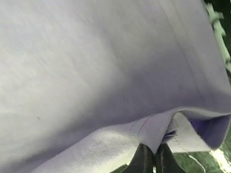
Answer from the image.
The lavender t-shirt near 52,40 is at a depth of 17.8 cm.
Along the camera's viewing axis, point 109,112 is 20.5 cm out.
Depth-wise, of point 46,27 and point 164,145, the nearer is point 164,145.
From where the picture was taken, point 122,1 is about 15.2 cm away.
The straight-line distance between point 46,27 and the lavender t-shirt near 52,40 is 0.9 cm.
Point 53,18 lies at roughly 16.8 cm from the camera.
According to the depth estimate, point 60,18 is 16.7 cm from the camera.
